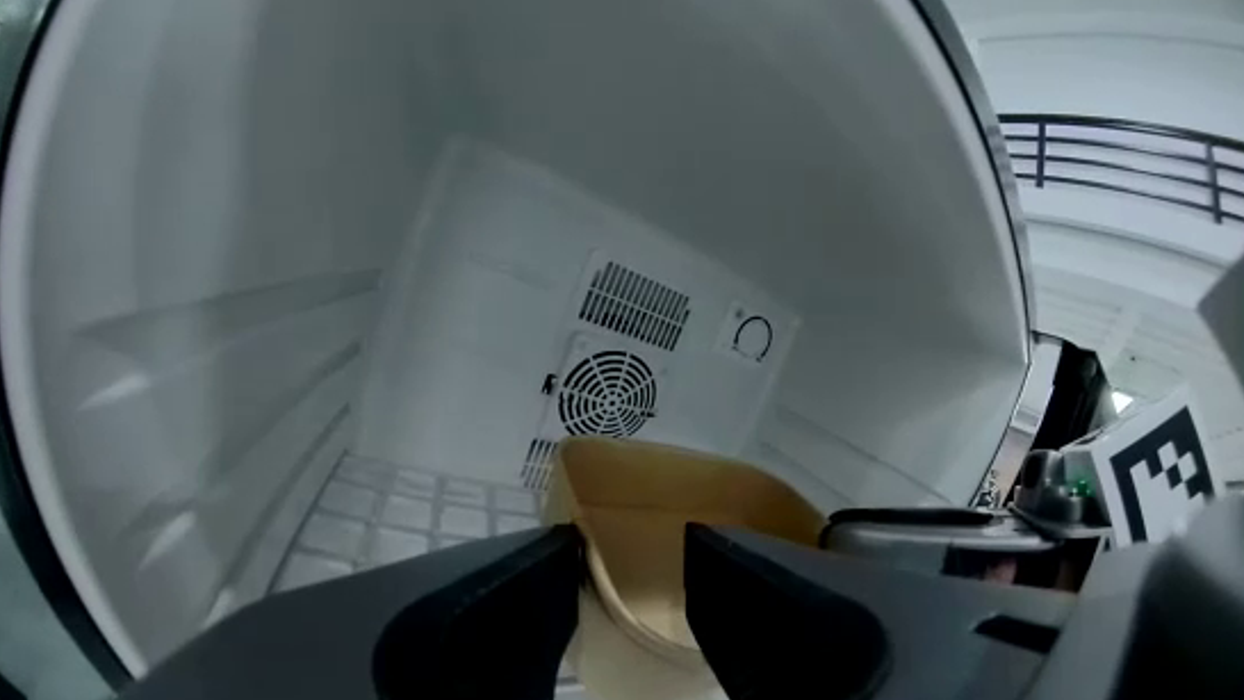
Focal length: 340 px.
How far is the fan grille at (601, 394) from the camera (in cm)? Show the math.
Physical size ~ 7.7 cm
Opposite edges: (559, 394), (655, 394)
Size in pixels = 655 - 559 = 96 px
Depth = focal length * physical size / size in pixels = 340 * 7.7 / 96 = 27.3 cm
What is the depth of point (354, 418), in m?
0.195
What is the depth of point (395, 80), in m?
0.088
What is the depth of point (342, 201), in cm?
9.6
